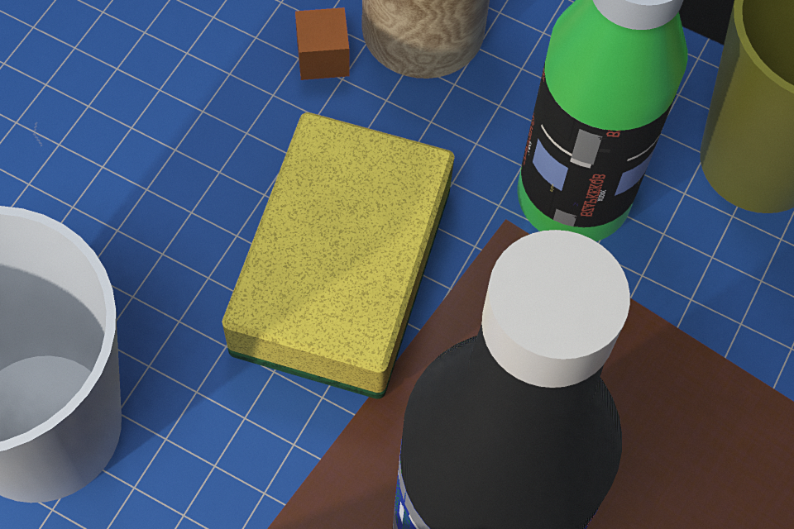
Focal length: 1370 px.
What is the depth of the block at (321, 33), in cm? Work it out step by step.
Physical span ≈ 2.9 cm
Edge pixels: (320, 9), (325, 77)
Apparent span = √((325 - 320)² + (77 - 9)²) = 68 px
Distance from the camera = focal length × physical span / apparent span = 1370 × 2.9 / 68 = 58.4 cm
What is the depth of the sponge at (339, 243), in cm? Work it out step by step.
Physical span ≈ 10.0 cm
Edge pixels: (297, 376), (376, 131)
Apparent span = √((376 - 297)² + (376 - 131)²) = 257 px
Distance from the camera = focal length × physical span / apparent span = 1370 × 10.0 / 257 = 53.3 cm
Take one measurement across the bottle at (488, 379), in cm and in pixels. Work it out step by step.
Physical span ≈ 5.2 cm
Edge pixels: (420, 376), (606, 386)
Apparent span = √((606 - 420)² + (386 - 376)²) = 186 px
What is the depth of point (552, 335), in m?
0.287
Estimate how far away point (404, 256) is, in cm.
51.5
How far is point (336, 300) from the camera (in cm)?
50.7
